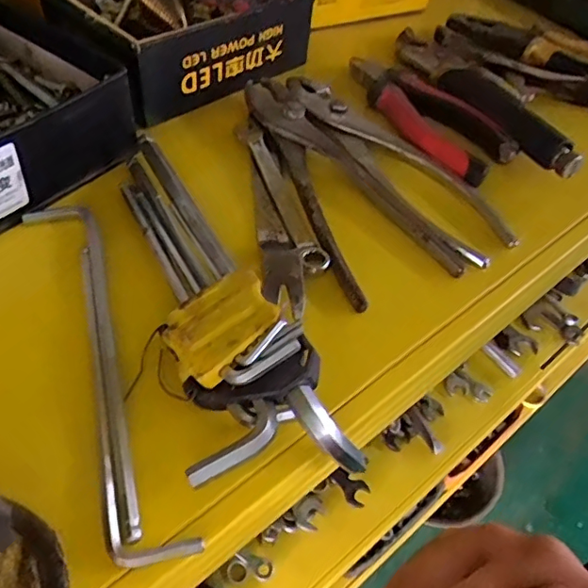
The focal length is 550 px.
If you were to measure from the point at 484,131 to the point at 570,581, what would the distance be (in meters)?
0.27

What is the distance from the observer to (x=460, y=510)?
56.63 inches

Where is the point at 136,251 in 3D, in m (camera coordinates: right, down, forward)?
(-0.079, -0.022, 0.274)

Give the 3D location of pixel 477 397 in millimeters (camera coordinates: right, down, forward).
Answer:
(288, 162, 857)

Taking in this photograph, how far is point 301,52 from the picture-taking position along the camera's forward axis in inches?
16.24

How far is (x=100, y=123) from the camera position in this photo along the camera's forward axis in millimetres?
314

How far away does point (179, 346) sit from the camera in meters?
0.23

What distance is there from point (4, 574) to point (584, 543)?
1.84 m

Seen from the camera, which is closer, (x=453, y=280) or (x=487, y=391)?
(x=453, y=280)

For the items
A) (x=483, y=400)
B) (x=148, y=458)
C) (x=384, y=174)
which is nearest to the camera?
(x=148, y=458)

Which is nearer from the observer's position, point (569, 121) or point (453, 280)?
point (453, 280)

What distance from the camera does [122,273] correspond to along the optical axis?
10.58 inches

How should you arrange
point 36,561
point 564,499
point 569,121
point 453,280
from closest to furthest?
point 36,561, point 453,280, point 569,121, point 564,499

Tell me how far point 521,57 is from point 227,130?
25.6 centimetres

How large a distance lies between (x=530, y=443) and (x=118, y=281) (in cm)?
170.5

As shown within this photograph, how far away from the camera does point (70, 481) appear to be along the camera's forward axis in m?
0.21

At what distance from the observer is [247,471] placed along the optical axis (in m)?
0.22

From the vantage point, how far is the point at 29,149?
276mm

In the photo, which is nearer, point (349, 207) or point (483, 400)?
point (349, 207)

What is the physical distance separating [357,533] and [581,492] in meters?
1.29

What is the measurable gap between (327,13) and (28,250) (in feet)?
1.05

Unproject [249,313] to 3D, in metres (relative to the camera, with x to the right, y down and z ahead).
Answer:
(-0.019, 0.008, 0.229)

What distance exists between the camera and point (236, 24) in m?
0.35
